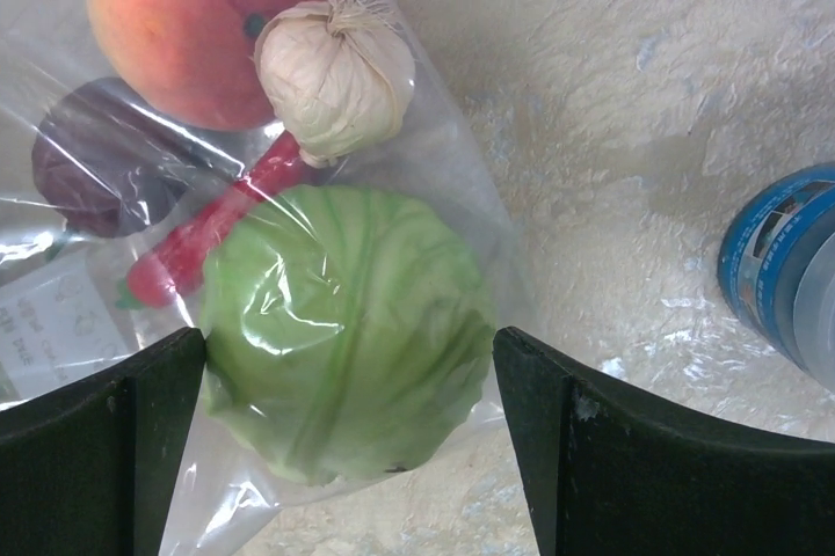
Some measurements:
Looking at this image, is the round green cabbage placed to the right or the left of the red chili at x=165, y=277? right
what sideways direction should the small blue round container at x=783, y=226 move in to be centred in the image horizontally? left
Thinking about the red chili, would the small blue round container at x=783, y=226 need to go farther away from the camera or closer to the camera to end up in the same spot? farther
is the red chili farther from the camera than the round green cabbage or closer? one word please farther
